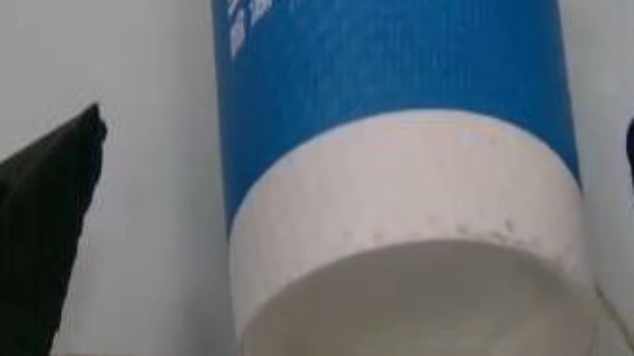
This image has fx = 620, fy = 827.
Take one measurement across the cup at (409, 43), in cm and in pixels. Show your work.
True size ≈ 6.0 cm
Edge pixels: (214, 56), (562, 33)
Size in pixels = √((562 - 214)² + (56 - 33)²) = 349 px
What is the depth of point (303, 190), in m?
0.088
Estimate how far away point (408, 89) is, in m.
0.088
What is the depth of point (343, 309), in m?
0.092
